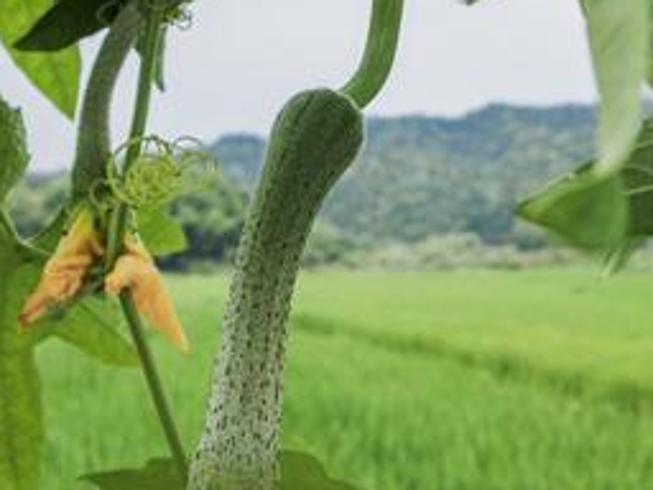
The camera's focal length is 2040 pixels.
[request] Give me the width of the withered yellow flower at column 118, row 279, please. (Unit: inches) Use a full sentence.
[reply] The withered yellow flower at column 118, row 279 is approximately 1.8 inches in width.
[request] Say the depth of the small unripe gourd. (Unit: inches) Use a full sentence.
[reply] In this image, the depth of the small unripe gourd is roughly 20.6 inches.
